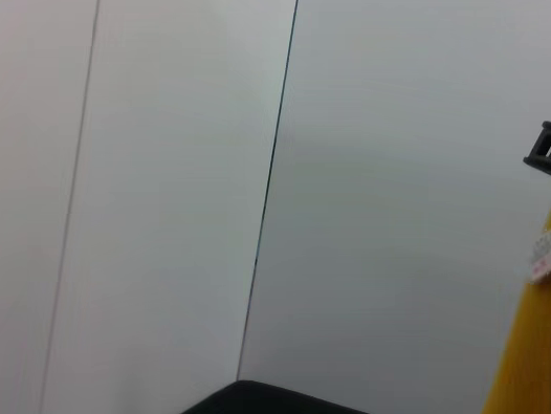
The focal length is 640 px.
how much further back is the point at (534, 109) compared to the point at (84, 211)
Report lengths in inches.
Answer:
7.0
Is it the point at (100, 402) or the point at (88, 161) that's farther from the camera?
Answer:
point at (100, 402)
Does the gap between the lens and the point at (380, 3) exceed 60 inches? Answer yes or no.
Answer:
no
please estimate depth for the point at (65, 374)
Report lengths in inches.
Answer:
24.0
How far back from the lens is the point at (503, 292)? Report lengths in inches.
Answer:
30.9
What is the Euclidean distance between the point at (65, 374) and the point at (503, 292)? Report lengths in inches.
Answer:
20.1
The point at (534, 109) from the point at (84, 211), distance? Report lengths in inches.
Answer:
20.5
